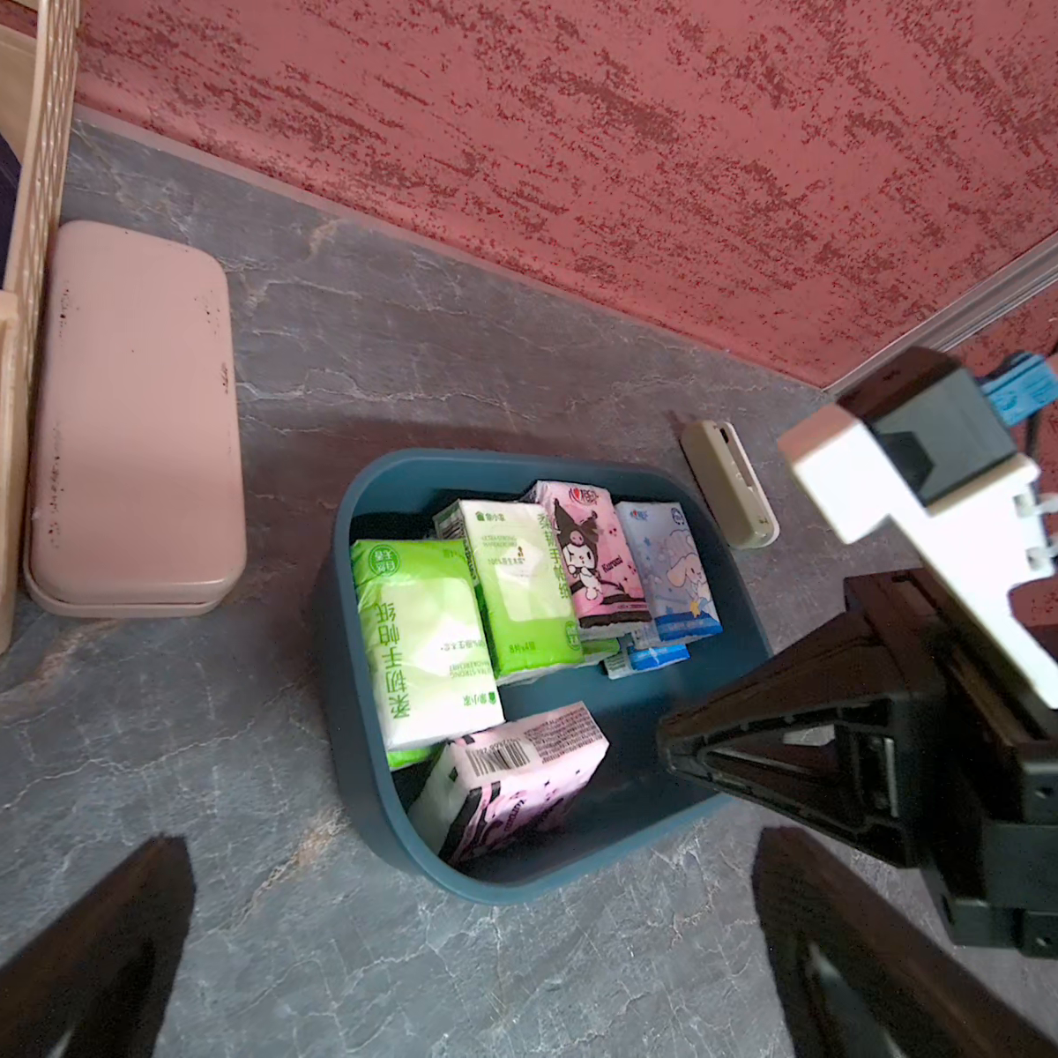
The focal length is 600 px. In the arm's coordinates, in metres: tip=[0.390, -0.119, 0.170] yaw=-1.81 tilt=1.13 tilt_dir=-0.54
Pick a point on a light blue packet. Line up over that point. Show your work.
Light blue packet: pixel (669, 567)
Spot straight below the gripper: (239, 902)
Offset right in the image ≈ 0.181 m
Offset up in the image ≈ 0.147 m
Image right, in the arm's axes = (cos(yaw), sin(yaw)) = (cos(-1.81), sin(-1.81)) = (-0.237, -0.972)
Image up, in the arm's axes = (-sin(yaw), cos(yaw)) = (0.972, -0.237)
Move = offset right × image right + offset up × image up = 0.181 × (-0.237, -0.972) + 0.147 × (0.972, -0.237) = (0.100, -0.211) m
Goal = tip + move = (0.390, -0.119) + (0.100, -0.211) = (0.490, -0.330) m
Distance to move = √(0.100² + (-0.211)²) = 0.233 m
Already lined up (within 0.02 m)? 0.233 ≥ 0.02, so no
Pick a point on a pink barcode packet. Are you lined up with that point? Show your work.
Pink barcode packet: pixel (510, 774)
Spot straight below the gripper: (239, 902)
Offset right in the image ≈ 0.077 m
Offset up in the image ≈ 0.037 m
Image right, in the arm's axes = (cos(yaw), sin(yaw)) = (cos(-1.81), sin(-1.81)) = (-0.237, -0.972)
Image up, in the arm's axes = (-sin(yaw), cos(yaw)) = (0.972, -0.237)
Move = offset right × image right + offset up × image up = 0.077 × (-0.237, -0.972) + 0.037 × (0.972, -0.237) = (0.018, -0.084) m
Goal = tip + move = (0.390, -0.119) + (0.018, -0.084) = (0.408, -0.203) m
Distance to move = √(0.018² + (-0.084)²) = 0.086 m
Lined up (within 0.02 m)? 0.086 ≥ 0.02, so no
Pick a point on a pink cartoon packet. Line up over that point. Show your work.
Pink cartoon packet: pixel (588, 558)
Spot straight below the gripper: (239, 902)
Offset right in the image ≈ 0.124 m
Offset up in the image ≈ 0.135 m
Image right, in the arm's axes = (cos(yaw), sin(yaw)) = (cos(-1.81), sin(-1.81)) = (-0.237, -0.972)
Image up, in the arm's axes = (-sin(yaw), cos(yaw)) = (0.972, -0.237)
Move = offset right × image right + offset up × image up = 0.124 × (-0.237, -0.972) + 0.135 × (0.972, -0.237) = (0.102, -0.153) m
Goal = tip + move = (0.390, -0.119) + (0.102, -0.153) = (0.492, -0.272) m
Distance to move = √(0.102² + (-0.153)²) = 0.184 m
Already lined up (within 0.02 m)? 0.184 ≥ 0.02, so no
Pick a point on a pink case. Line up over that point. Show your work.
Pink case: pixel (134, 421)
Spot straight below the gripper: (239, 902)
Offset right in the image ≈ -0.077 m
Offset up in the image ≈ 0.148 m
Image right, in the arm's axes = (cos(yaw), sin(yaw)) = (cos(-1.81), sin(-1.81)) = (-0.237, -0.972)
Image up, in the arm's axes = (-sin(yaw), cos(yaw)) = (0.972, -0.237)
Move = offset right × image right + offset up × image up = -0.077 × (-0.237, -0.972) + 0.148 × (0.972, -0.237) = (0.162, 0.040) m
Goal = tip + move = (0.390, -0.119) + (0.162, 0.040) = (0.552, -0.079) m
Distance to move = √(0.162² + 0.040²) = 0.167 m
Already lined up (within 0.02 m)? 0.167 ≥ 0.02, so no
